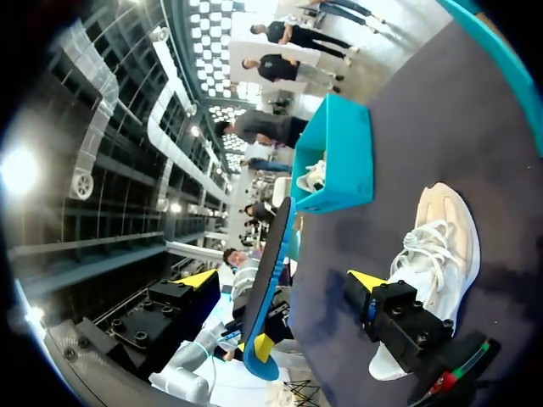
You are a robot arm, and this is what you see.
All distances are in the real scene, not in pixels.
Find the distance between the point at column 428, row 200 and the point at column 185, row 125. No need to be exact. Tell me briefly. Roughly 7.2 metres.
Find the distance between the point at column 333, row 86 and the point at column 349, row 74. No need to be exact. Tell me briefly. Roughly 0.4 metres.
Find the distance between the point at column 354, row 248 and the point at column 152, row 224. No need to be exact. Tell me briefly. Roughly 6.6 metres.
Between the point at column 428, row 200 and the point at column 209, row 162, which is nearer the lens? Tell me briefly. The closer one is the point at column 428, row 200.
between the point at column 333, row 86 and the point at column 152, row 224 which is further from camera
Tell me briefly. I think the point at column 152, row 224.
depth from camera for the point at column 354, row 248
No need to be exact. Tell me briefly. Somewhere near 0.5 metres.
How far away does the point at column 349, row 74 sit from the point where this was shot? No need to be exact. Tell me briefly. Depth: 2.1 metres.
